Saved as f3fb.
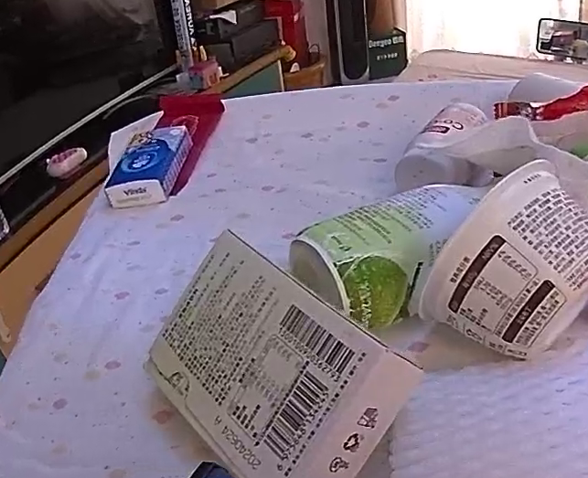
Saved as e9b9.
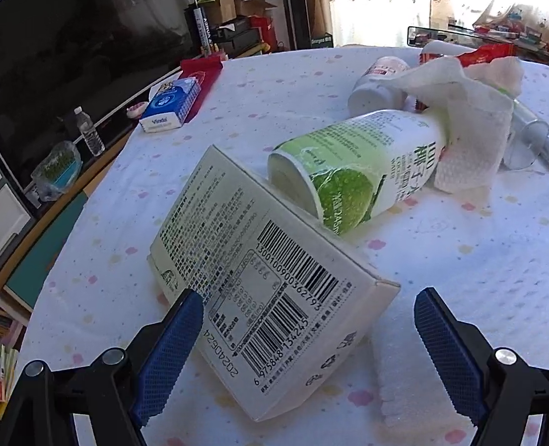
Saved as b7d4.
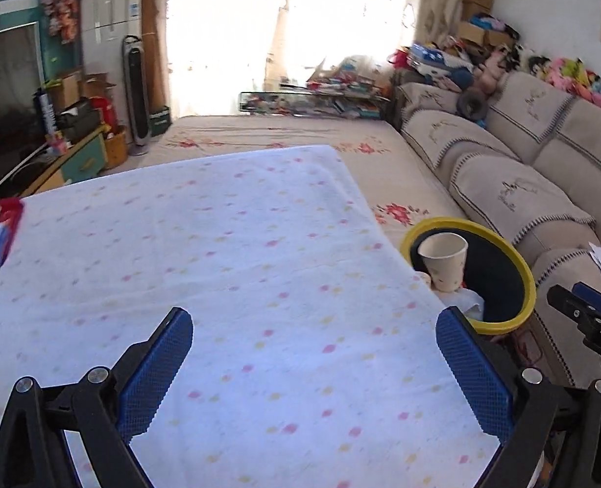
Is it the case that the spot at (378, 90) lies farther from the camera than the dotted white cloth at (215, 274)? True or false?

True

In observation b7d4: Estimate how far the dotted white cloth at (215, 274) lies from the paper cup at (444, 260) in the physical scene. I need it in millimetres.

About 335 mm

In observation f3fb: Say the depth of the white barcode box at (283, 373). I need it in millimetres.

About 208 mm

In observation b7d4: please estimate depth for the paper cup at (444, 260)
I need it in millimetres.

About 426 mm

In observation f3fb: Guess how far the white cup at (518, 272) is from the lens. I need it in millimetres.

About 207 mm

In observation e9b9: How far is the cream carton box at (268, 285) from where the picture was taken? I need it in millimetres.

About 111 mm

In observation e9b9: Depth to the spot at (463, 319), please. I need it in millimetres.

About 126 mm

